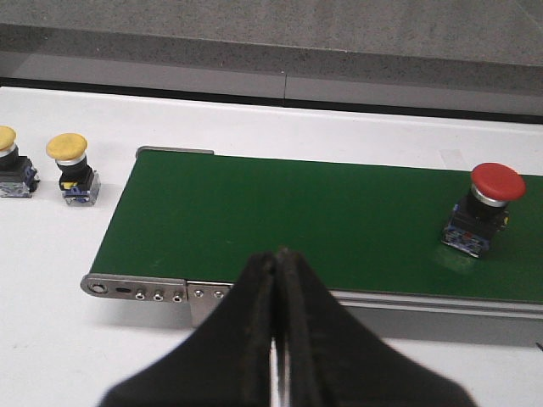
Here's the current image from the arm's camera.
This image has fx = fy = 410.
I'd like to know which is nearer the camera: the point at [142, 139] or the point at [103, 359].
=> The point at [103, 359].
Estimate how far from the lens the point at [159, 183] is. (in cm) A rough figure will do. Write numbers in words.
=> Thirty-nine centimetres.
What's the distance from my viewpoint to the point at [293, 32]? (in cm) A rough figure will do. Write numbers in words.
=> Fifty-seven centimetres.
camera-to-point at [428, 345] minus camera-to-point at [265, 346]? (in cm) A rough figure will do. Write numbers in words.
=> Twenty-nine centimetres.
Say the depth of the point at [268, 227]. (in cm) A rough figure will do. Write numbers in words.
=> Thirty-six centimetres.
